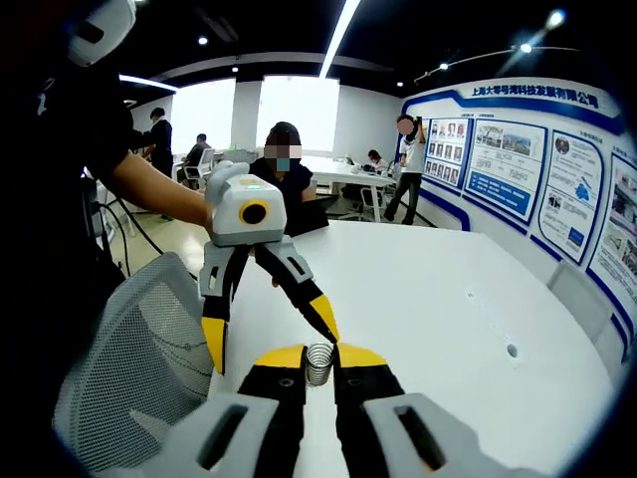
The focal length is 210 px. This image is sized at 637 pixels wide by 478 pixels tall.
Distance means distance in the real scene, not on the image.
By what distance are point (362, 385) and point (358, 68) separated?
4970 millimetres

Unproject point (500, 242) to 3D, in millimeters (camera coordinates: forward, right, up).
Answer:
(1760, 2028, 43)

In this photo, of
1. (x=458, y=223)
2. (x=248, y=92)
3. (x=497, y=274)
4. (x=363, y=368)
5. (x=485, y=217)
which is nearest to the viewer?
(x=363, y=368)

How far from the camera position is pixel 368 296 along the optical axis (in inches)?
17.76

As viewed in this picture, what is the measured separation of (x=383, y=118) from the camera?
4.06 m

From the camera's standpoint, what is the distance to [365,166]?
2.35 metres

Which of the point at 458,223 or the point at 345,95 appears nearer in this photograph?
the point at 458,223

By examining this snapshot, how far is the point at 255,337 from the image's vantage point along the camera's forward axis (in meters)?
0.32

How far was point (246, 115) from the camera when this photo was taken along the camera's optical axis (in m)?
3.83

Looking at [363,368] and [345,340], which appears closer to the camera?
[363,368]

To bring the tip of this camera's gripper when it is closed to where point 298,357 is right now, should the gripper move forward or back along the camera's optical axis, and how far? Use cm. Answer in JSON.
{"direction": "back", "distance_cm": 3.6}

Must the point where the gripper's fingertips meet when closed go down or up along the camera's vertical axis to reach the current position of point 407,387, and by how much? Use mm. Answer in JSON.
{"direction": "down", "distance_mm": 158}

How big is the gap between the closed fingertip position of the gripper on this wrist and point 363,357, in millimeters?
40

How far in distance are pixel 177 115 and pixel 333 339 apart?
5.91 m

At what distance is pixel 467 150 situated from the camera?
7.185ft

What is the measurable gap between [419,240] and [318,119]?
14.181ft

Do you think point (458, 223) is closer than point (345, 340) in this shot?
No

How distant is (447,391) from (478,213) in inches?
105.69

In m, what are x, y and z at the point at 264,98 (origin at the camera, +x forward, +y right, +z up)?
(3.696, -1.286, 3.292)

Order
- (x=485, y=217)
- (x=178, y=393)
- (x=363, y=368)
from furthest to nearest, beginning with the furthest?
(x=485, y=217) > (x=178, y=393) > (x=363, y=368)

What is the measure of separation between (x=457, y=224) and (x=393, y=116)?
3.12 meters

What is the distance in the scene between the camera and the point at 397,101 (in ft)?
12.66

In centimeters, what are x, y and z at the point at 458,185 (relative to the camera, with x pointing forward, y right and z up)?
(248.9, 196.9, 87.5)

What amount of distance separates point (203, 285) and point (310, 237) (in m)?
0.53

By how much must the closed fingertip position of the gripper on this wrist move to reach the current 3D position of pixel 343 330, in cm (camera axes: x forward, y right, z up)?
(23.4, 3.5, -9.1)

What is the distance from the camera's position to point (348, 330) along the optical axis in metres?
0.36

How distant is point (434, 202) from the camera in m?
3.13
